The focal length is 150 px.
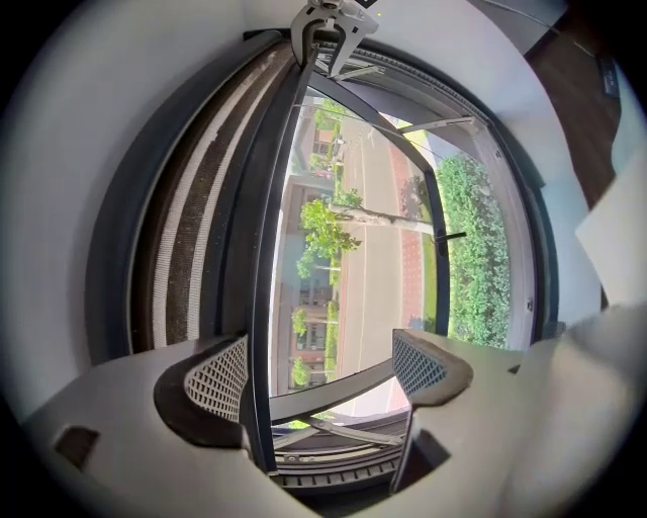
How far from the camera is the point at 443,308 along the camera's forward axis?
494 mm

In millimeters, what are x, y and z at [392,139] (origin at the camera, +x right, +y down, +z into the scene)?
(269, -477, 485)

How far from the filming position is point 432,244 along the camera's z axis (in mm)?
541

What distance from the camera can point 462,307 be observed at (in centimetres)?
271.4

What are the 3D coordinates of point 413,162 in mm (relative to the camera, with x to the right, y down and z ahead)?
(413, -449, 580)

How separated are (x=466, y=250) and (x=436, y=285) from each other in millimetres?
3491

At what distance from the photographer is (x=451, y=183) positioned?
121.88 inches

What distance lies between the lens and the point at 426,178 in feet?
1.99

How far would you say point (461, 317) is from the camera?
2.71 m

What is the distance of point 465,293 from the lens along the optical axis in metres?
2.67

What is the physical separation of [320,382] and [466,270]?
4.00m

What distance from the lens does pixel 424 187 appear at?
59.6 cm

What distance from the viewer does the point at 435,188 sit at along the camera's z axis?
576 mm

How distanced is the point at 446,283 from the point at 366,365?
46.0 cm

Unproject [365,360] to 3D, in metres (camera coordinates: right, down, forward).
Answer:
(0.090, 0.224, 0.296)
